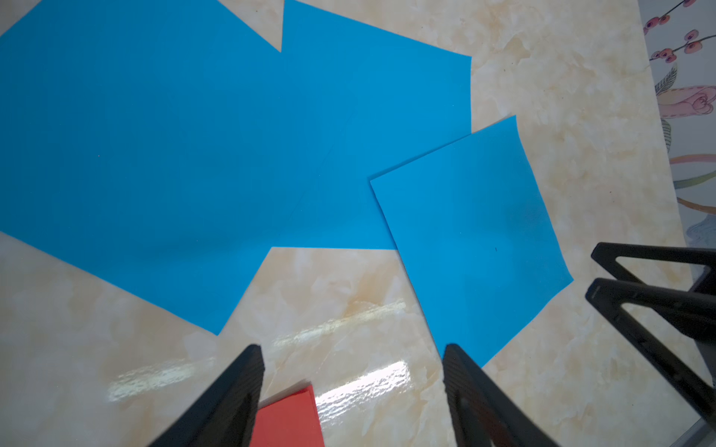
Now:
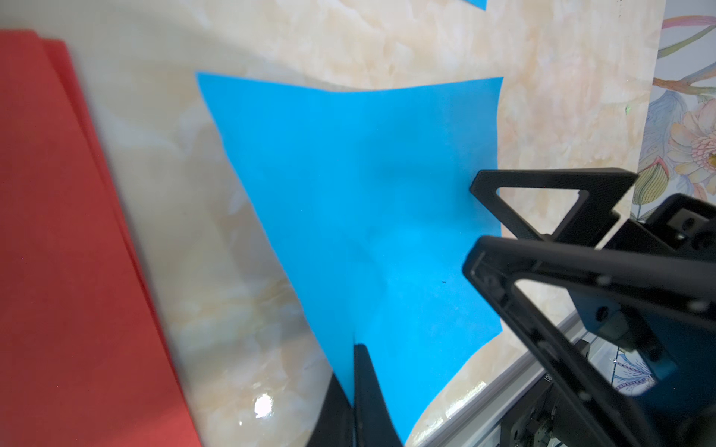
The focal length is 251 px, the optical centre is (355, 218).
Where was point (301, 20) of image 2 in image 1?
[389, 331]
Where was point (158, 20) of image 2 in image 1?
[338, 360]
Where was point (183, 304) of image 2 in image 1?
out of view
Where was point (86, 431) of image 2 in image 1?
out of view
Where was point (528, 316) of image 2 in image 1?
moved
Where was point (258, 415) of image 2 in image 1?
out of view
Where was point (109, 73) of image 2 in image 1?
[323, 388]
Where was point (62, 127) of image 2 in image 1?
[309, 416]
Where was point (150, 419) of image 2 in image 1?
out of view
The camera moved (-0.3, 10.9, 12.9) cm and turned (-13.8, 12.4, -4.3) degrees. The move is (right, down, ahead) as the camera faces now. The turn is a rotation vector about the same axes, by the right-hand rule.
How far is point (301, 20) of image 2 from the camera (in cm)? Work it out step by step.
In image 1: (389, 331)
Lens distortion: small, but non-square pixels can throw off triangulation
Depth by eye ≈ 9.7 cm
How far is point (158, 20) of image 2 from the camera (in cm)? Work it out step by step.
In image 1: (338, 360)
Lens distortion: small, but non-square pixels can throw off triangulation
Depth by eye ≈ 7.6 cm
